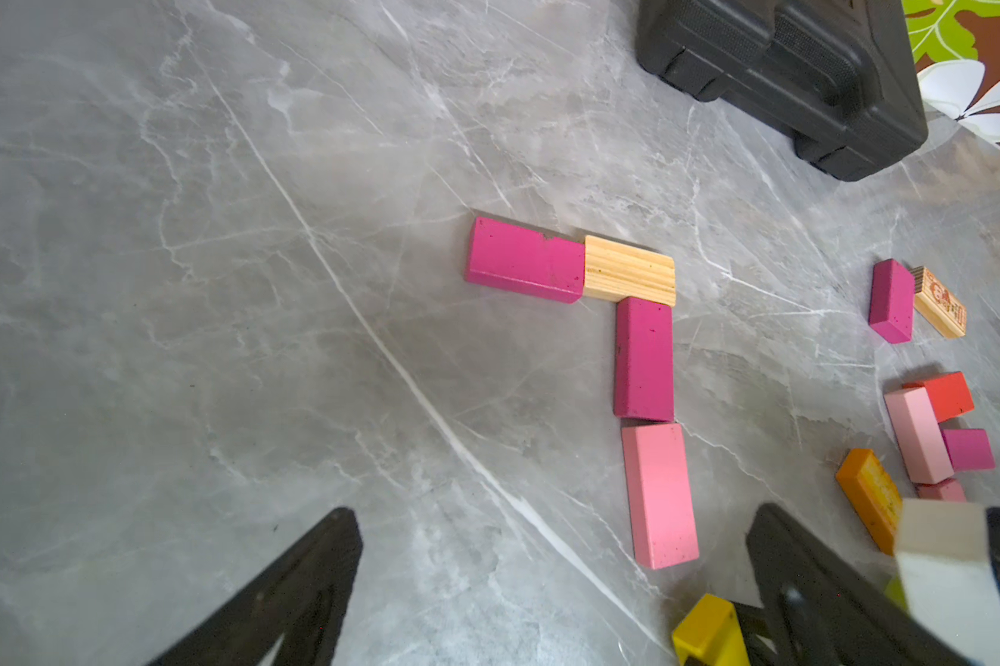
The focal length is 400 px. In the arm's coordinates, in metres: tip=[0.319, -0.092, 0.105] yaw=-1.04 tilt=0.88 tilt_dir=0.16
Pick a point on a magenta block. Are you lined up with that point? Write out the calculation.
Magenta block: at (642, 357)
Where the gripper would land if lowered vertically: (467, 495)
Error right in the image ≈ 0.086 m
Error up in the image ≈ 0.061 m
Image right, in the arm's axes = (cos(yaw), sin(yaw)) = (cos(-1.04), sin(-1.04)) = (0.506, -0.862)
Image up, in the arm's axes = (-sin(yaw), cos(yaw)) = (0.862, 0.506)
Move = error right · image right + error up · image up = 0.086 · (0.506, -0.862) + 0.061 · (0.862, 0.506) = (0.096, -0.043) m
Goal = tip + move = (0.319, -0.092) + (0.096, -0.043) = (0.415, -0.135) m
Distance to move = √(0.096² + (-0.043)²) = 0.105 m
Lined up (within 0.02 m)? 0.105 ≥ 0.02, so no
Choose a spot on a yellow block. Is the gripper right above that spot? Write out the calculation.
Yellow block: at (707, 629)
Where the gripper would land if lowered vertically: (467, 495)
Error right in the image ≈ 0.108 m
Error up in the image ≈ -0.055 m
Image right, in the arm's axes = (cos(yaw), sin(yaw)) = (cos(-1.04), sin(-1.04)) = (0.506, -0.862)
Image up, in the arm's axes = (-sin(yaw), cos(yaw)) = (0.862, 0.506)
Move = error right · image right + error up · image up = 0.108 · (0.506, -0.862) + (-0.055) · (0.862, 0.506) = (0.007, -0.121) m
Goal = tip + move = (0.319, -0.092) + (0.007, -0.121) = (0.326, -0.213) m
Distance to move = √(0.007² + (-0.121)²) = 0.121 m
Lined up (within 0.02 m)? 0.121 ≥ 0.02, so no
